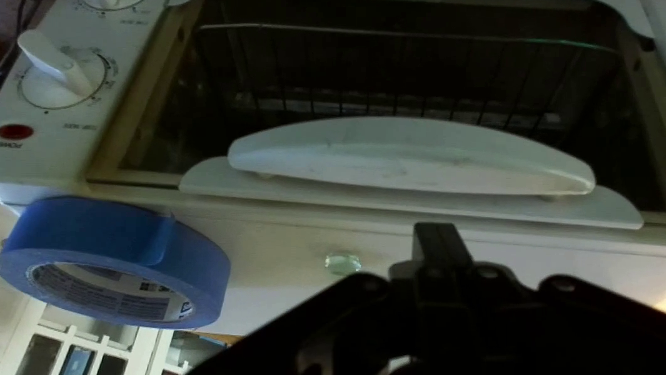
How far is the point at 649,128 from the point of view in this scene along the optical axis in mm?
233

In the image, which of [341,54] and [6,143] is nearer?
[6,143]

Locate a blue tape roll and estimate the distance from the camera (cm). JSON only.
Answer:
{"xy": [114, 261], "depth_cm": 19.8}

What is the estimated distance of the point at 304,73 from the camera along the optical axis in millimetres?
328

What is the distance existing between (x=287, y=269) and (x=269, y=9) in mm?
172

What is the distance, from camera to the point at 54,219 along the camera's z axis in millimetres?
203

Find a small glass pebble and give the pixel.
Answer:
(343,265)

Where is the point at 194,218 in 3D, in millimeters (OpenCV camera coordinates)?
(-64, 15, 214)

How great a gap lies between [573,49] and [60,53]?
0.277 m

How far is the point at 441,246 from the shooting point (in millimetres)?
145

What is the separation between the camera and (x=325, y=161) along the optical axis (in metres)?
0.175

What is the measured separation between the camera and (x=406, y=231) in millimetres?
204

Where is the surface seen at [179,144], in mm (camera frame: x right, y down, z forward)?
(-90, -25, 273)

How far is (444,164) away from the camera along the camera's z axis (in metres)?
0.166

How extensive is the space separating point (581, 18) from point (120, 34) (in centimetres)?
27.1

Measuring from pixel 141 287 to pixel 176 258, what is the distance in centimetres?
9.1

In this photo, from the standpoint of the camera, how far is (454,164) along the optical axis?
166mm

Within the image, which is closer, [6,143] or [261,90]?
[6,143]

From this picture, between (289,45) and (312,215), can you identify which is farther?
(289,45)
